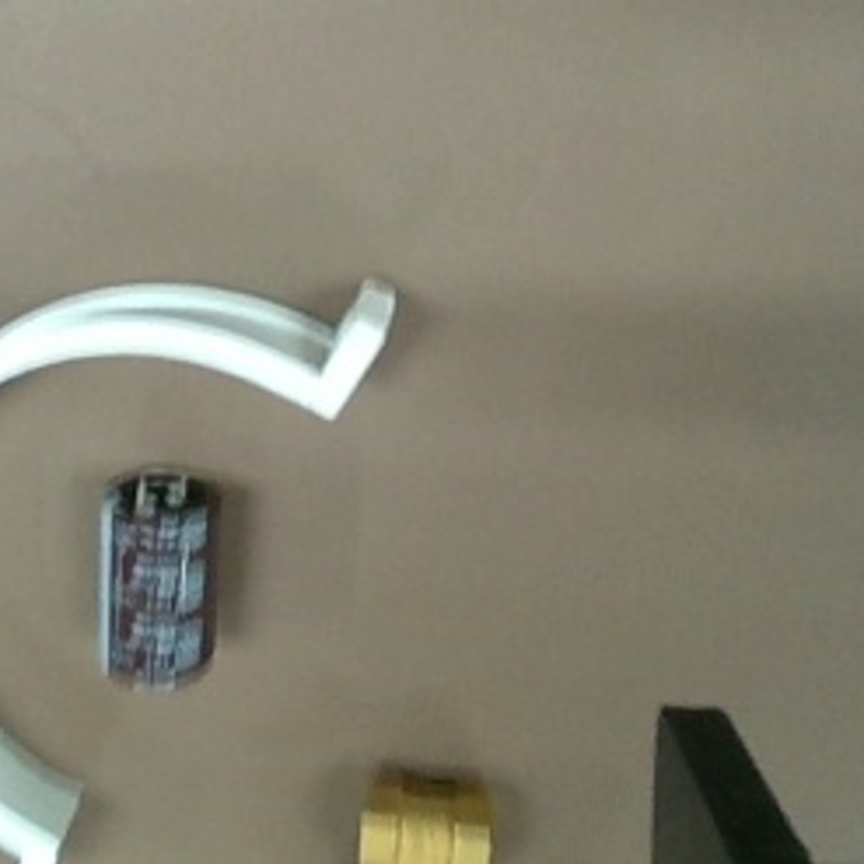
> Width across the dark cylindrical capacitor at <162, 599>, please. [centimeters]
approximately 2.7 centimetres
> how long is the dark cylindrical capacitor at <162, 599>
[centimeters]
approximately 5.3 centimetres
> What's the distance to the dark cylindrical capacitor at <162, 599> from the camera position, in centimeters?
approximately 33.1 centimetres
> How far is the white curved clip at <264, 341> from me, looking through this camera, in centimeters?
approximately 32.0 centimetres
